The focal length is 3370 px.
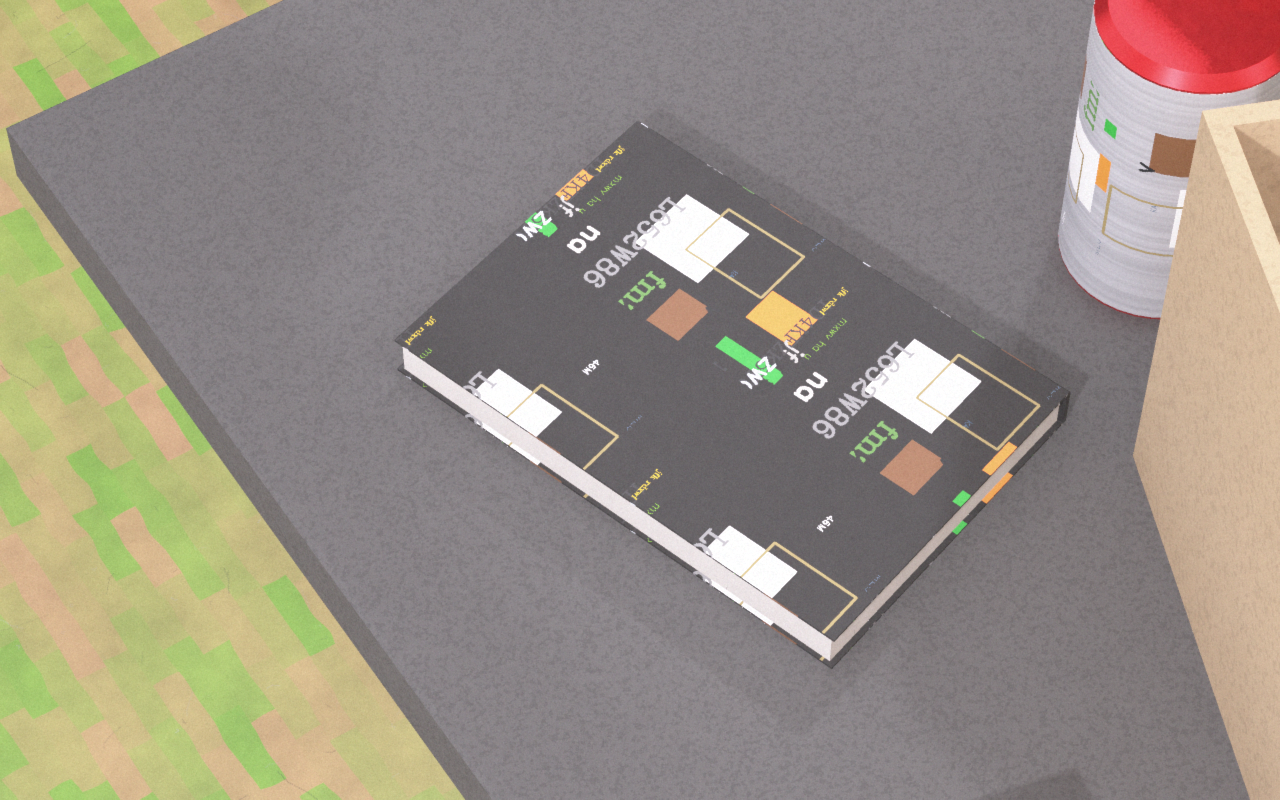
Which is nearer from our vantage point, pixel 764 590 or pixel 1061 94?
pixel 764 590

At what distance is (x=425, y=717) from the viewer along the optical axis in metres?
1.058

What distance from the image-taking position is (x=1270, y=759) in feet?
3.286

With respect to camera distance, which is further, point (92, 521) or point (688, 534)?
point (92, 521)

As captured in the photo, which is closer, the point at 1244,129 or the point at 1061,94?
the point at 1244,129

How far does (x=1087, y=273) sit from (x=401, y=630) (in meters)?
0.263

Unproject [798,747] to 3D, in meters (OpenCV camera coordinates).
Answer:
(0.049, 0.107, 1.041)

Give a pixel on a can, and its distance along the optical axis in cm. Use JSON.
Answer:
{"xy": [1152, 132], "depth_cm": 106.5}

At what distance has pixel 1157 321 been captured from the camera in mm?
1141

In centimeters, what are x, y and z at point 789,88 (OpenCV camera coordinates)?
(5.3, -11.1, 120.4)

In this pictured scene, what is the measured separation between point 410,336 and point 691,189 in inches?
4.45

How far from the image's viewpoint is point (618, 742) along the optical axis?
3.419 ft

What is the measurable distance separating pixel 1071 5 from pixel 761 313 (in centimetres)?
19.5

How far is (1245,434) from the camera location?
0.977 meters

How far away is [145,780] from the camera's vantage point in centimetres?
206.9

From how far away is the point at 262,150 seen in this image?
1.186 meters

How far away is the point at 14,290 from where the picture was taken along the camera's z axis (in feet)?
7.541

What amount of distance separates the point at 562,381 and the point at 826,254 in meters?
0.103
